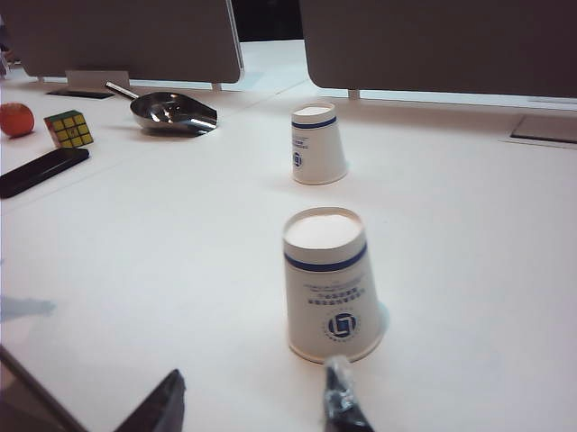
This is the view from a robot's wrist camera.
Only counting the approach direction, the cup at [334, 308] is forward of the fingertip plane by 129mm.
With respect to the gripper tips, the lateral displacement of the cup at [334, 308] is 32mm right.
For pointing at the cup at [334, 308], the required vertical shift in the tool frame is down.
